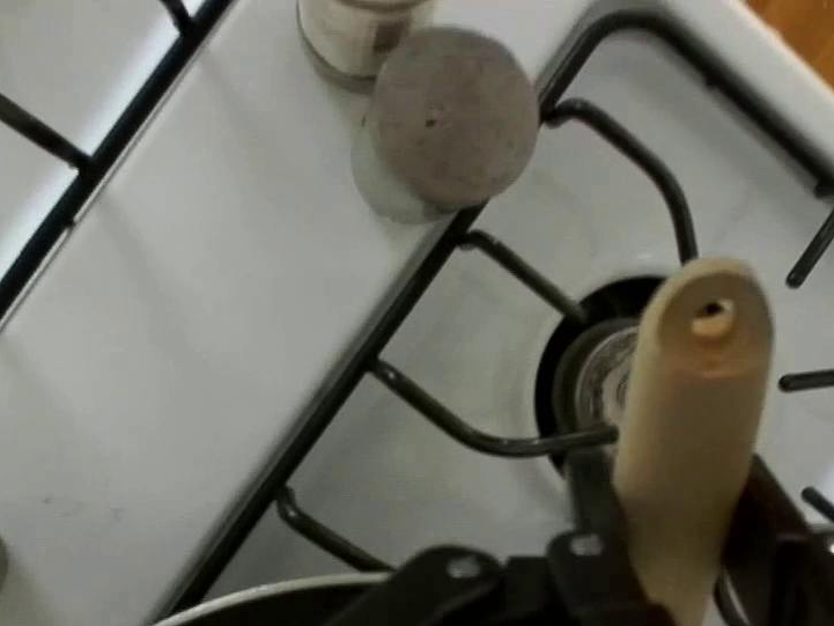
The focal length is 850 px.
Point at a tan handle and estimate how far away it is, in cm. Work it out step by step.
Pixel: (701, 360)
Edge pixels: (620, 434), (751, 459)
Span in the image = √((751 - 620)² + (459 - 434)²) = 133 px
True span ≈ 2.2 cm
Distance = focal length × true span / span in the image = 850 × 2.2 / 133 = 14.1 cm
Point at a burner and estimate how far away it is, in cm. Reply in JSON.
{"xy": [588, 348], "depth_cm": 35.3}
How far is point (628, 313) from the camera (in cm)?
35.7
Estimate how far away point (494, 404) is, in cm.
35.0
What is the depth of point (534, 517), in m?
0.35
